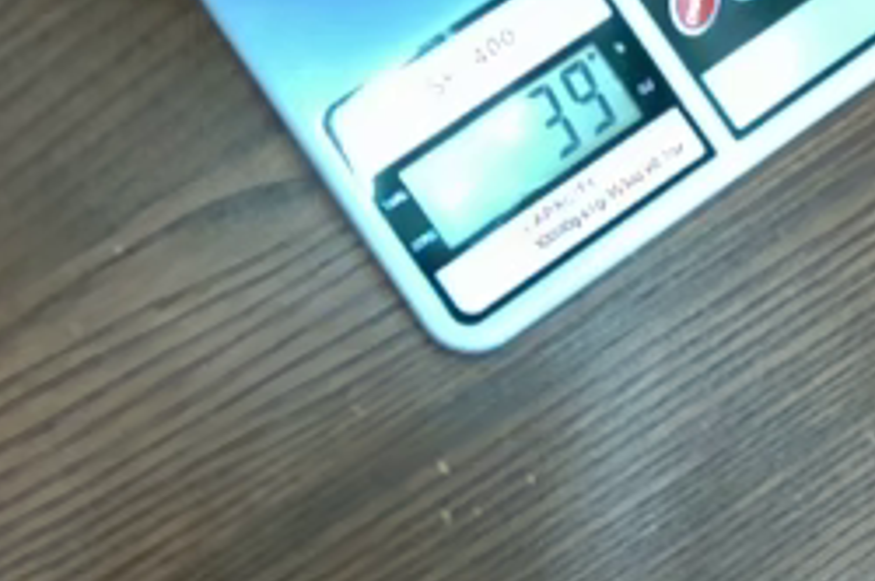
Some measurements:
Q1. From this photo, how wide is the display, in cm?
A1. 2.0 cm

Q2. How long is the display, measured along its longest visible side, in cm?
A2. 5.1 cm

